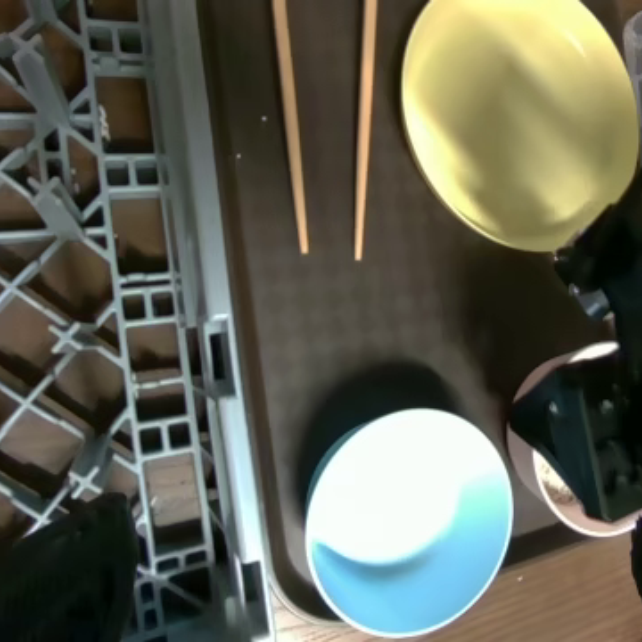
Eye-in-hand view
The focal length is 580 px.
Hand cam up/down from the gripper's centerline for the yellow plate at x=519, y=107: Up.
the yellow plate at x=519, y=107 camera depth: 39.3 cm.
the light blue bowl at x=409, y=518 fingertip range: 27.0 cm.
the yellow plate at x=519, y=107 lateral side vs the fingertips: Right.
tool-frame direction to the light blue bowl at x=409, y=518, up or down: Down.
